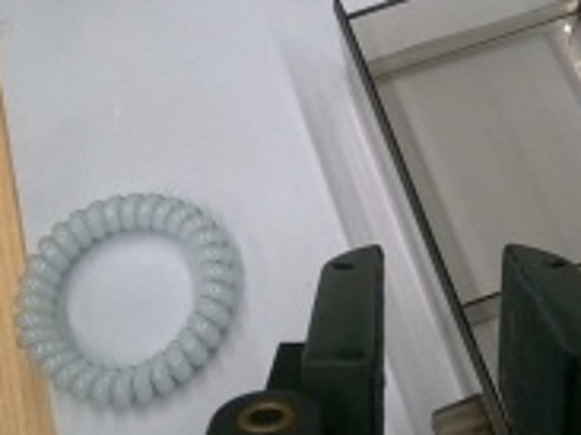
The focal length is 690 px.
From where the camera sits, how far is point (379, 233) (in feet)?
0.56

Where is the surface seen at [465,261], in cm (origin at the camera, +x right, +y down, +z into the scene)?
(4.3, 1.1, 16.5)

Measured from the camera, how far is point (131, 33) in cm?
20.9

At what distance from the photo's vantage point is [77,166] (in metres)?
0.19

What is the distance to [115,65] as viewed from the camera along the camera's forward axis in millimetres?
205

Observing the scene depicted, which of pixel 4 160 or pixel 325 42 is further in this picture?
pixel 4 160

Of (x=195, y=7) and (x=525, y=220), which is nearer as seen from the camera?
(x=525, y=220)

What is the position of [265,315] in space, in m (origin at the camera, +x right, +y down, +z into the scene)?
(-0.006, 0.024, 0.169)

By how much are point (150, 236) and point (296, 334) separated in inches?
1.84

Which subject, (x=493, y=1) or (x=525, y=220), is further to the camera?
(x=493, y=1)

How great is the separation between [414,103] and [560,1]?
53mm

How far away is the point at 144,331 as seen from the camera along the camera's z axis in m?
0.17

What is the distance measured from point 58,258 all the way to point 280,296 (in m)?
0.06

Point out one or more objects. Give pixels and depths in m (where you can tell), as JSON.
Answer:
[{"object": "hair tie", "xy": [131, 300]}, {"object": "drawer", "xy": [541, 112], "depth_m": 0.178}]

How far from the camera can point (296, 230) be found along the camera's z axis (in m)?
0.18

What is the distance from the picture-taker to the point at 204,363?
0.545 ft

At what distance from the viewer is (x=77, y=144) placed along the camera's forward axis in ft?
0.65

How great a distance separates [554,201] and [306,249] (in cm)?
6.3
